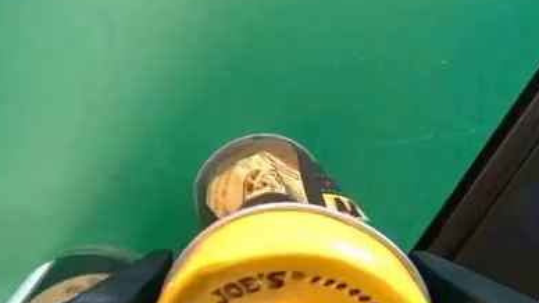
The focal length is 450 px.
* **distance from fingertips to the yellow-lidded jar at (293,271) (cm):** 4.2
